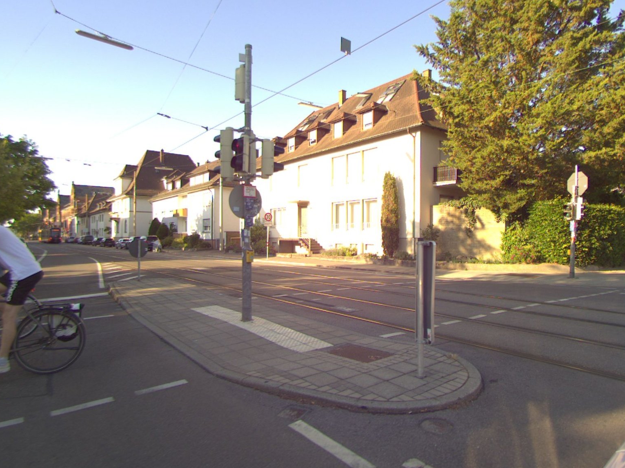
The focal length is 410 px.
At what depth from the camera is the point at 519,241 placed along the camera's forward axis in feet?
62.2

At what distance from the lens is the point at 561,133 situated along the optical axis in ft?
60.6

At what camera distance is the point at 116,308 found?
8558mm

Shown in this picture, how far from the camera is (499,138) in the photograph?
17.8 metres

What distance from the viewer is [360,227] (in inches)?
1042

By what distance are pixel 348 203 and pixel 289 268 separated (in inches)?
385

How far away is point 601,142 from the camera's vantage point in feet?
62.2

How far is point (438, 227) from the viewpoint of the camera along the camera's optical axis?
71.4ft

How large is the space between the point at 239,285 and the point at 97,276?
21.9ft

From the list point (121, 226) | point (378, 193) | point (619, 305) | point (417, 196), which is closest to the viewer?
point (619, 305)

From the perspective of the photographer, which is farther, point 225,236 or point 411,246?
point 225,236

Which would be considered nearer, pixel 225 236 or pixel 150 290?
pixel 150 290

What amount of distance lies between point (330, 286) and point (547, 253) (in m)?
11.9

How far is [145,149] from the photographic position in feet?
251

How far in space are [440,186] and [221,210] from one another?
83.6 feet

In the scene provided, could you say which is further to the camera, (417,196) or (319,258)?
(319,258)

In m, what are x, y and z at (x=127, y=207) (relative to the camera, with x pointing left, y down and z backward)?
(31.21, -4.37, -68.79)

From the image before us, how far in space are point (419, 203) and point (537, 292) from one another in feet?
40.9

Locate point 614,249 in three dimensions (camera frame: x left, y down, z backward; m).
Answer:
(-13.92, 0.69, -18.51)

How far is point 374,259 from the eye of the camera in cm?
2285

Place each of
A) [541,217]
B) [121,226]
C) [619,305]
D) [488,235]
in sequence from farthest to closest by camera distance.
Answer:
[121,226], [488,235], [541,217], [619,305]

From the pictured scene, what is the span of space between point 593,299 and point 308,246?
68.2 feet

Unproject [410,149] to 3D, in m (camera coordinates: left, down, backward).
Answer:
(-5.61, -4.67, -23.27)
